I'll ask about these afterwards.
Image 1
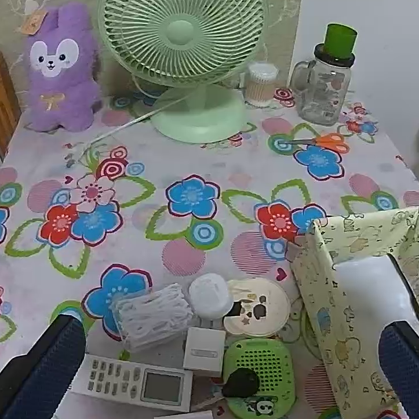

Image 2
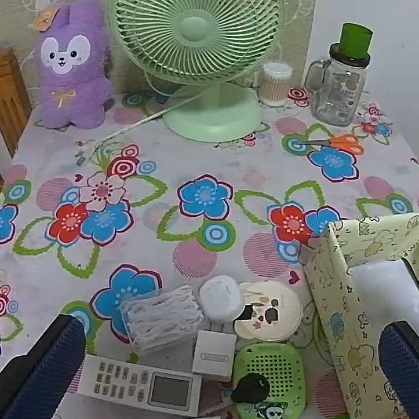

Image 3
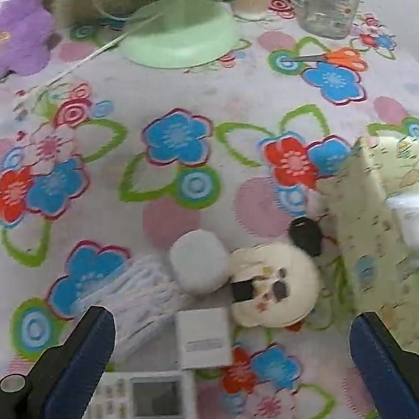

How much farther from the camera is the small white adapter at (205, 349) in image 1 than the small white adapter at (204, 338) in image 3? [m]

0.085 m

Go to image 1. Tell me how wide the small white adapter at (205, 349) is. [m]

about 0.039 m

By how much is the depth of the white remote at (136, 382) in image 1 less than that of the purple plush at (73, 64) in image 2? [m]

0.183 m

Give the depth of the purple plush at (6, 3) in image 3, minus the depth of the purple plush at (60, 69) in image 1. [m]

-0.169 m

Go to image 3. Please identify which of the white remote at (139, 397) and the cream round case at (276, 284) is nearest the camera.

the white remote

